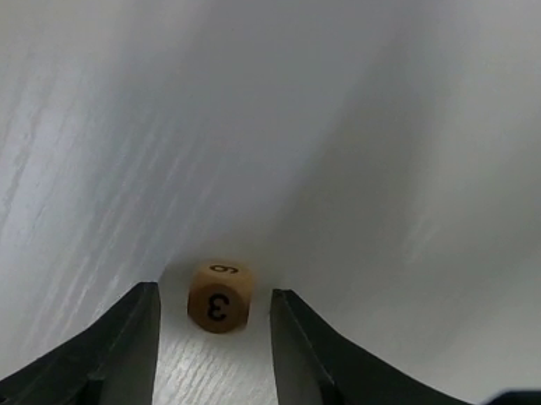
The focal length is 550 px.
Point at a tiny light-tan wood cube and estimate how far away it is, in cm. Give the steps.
Location: (220, 292)
Edges: (189, 290), (249, 302)
Apparent span = √((249 − 189)² + (302 − 290)²) = 61 px
Actual span ≈ 1.5 cm
Depth = focal length × actual span ÷ apparent span = 550 × 1.5 ÷ 61 = 13.5 cm
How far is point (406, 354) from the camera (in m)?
0.150
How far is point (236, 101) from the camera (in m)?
0.139
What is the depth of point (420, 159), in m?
0.138
